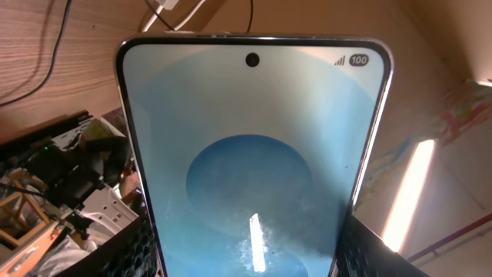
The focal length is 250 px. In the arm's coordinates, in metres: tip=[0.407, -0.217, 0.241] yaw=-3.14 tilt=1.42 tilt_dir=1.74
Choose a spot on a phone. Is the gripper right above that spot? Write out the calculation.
Phone: at (254, 110)
Where the gripper would land: (244, 227)
Offset right in the picture ≈ 0.037 m
Offset up in the picture ≈ 0.017 m
Picture right, in the arm's axes = (cos(yaw), sin(yaw)) = (cos(-3.14), sin(-3.14)) = (-1.000, -0.002)
Picture up, in the arm's axes = (-sin(yaw), cos(yaw)) = (0.002, -1.000)
Move = offset right * picture right + offset up * picture up = 0.037 * (-1.000, -0.002) + 0.017 * (0.002, -1.000) = (-0.037, -0.017) m
Target = tip + move = (0.407, -0.217) + (-0.037, -0.017) = (0.370, -0.234) m
Distance to move = sqrt((-0.037)^2 + (-0.017)^2) = 0.041 m
Lined up (within 0.02 m)? 0.041 >= 0.02, so no
